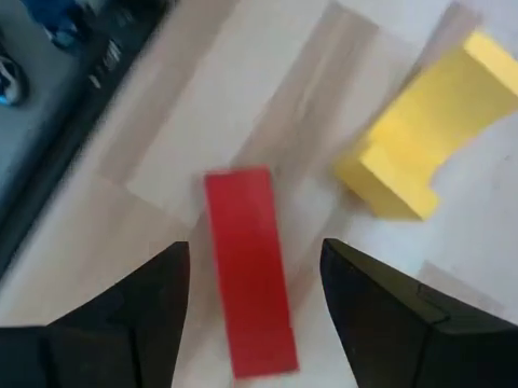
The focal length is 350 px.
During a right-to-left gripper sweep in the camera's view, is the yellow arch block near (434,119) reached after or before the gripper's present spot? Before.
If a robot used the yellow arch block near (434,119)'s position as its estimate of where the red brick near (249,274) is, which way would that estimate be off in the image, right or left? Right.
